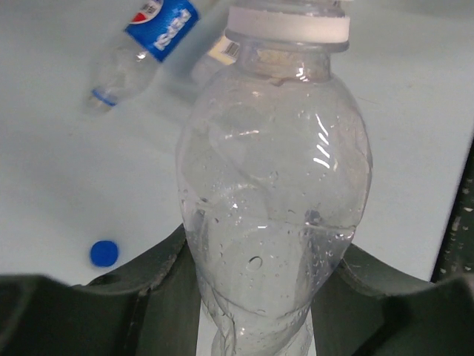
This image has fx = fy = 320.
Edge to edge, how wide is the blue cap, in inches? about 1.3 inches
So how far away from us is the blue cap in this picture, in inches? about 14.3 inches
